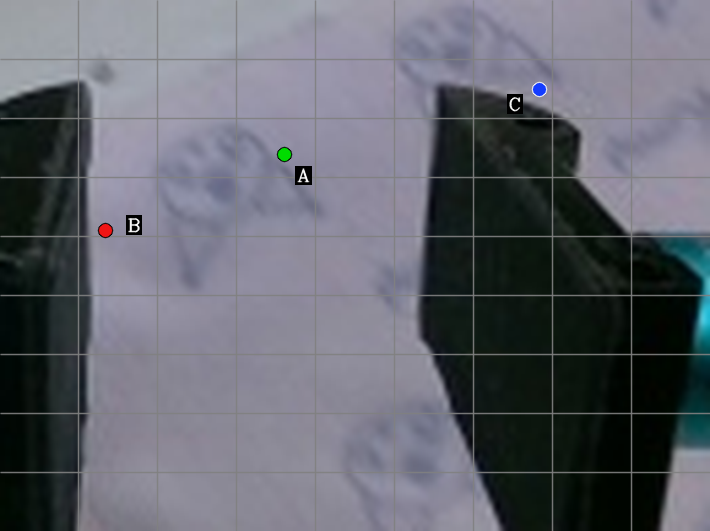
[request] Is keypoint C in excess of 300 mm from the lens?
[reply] no
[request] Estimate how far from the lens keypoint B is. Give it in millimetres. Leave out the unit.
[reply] 217
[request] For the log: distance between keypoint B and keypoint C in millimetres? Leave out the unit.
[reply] 87
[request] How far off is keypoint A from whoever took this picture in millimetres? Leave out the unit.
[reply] 226
